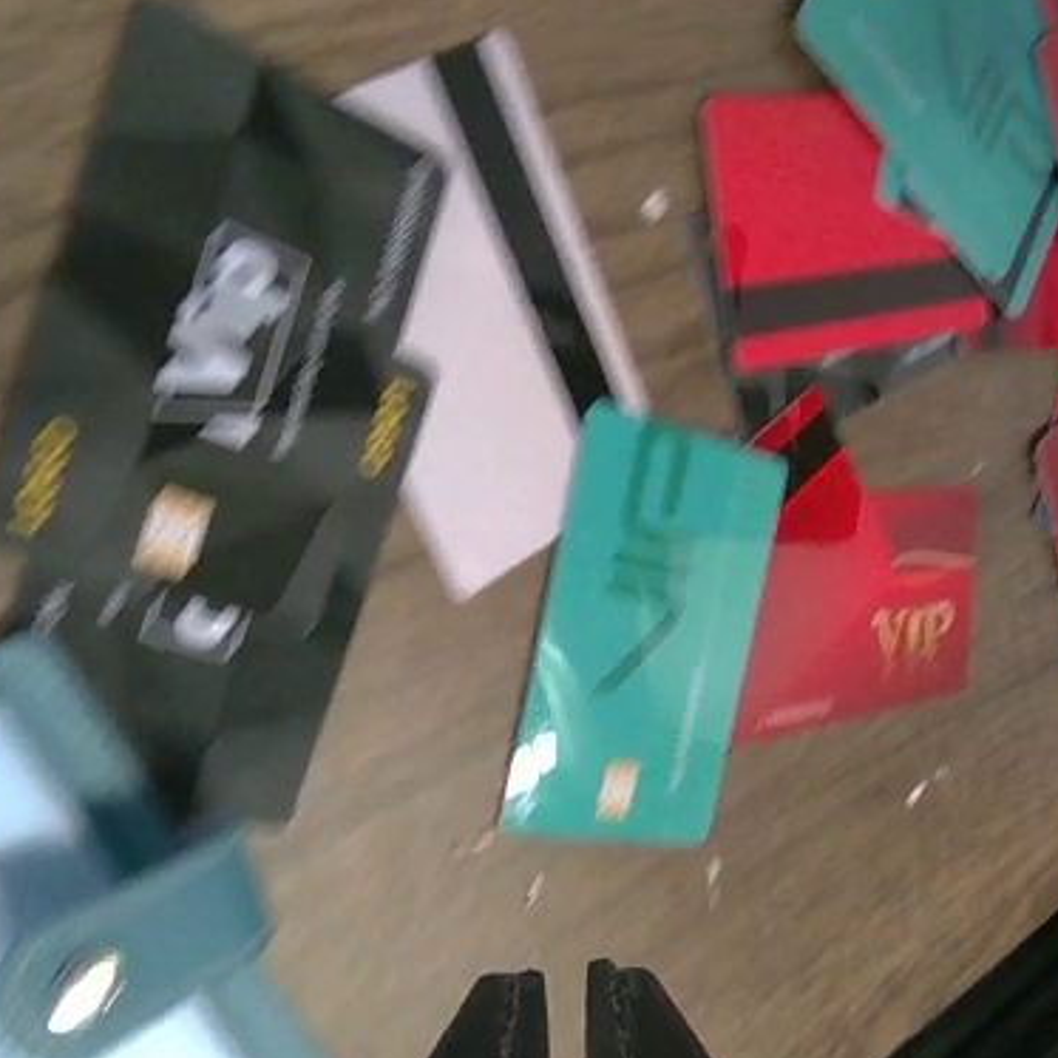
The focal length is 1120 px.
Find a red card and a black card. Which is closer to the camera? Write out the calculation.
Red card: at (829, 273), depth: about 24.3 cm
Black card: at (225, 296), depth: about 17.4 cm
Depths: 17.4 < 24.3
Closer: black card
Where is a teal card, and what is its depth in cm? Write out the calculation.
Pixel: (673, 506)
Endpoints: (602, 838), (690, 430)
Size in the image = sqrt((690 - 602)^2 + (838 - 430)^2) = 417 px
Physical size: about 8.6 cm
Depth = focal length * physical size / size in the image = 1120 * 8.6 / 417 = 23.1 cm
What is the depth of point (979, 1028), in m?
0.330
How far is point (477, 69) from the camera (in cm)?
19.2
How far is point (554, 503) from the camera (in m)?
0.213
